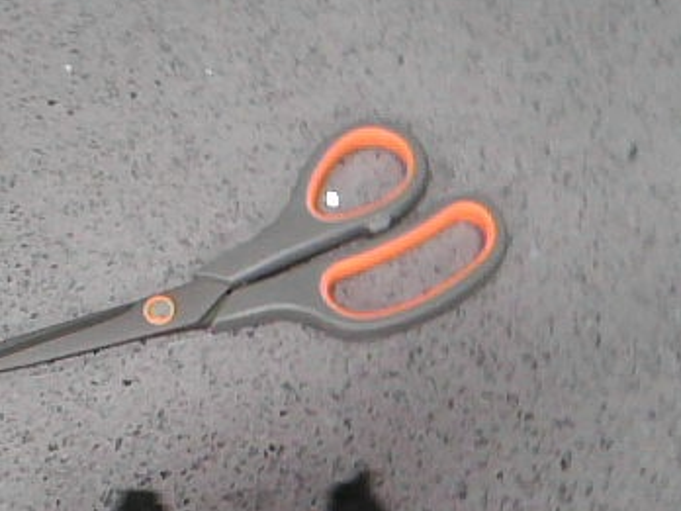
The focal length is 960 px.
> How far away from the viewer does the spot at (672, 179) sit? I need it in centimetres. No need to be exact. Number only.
35
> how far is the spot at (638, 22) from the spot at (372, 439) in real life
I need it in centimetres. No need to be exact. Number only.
19
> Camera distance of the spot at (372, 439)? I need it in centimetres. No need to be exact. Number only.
31
